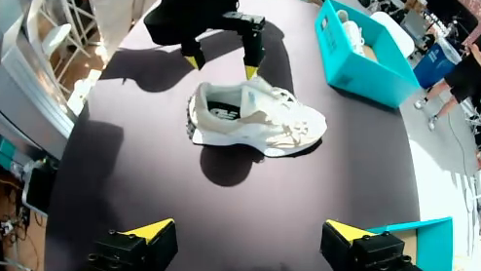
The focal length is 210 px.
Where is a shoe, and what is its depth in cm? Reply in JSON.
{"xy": [257, 114], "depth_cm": 33.5}
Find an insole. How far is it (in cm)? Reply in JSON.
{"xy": [220, 109], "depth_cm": 39.4}
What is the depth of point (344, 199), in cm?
41.9
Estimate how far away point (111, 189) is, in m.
0.33
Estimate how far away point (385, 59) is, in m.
0.65
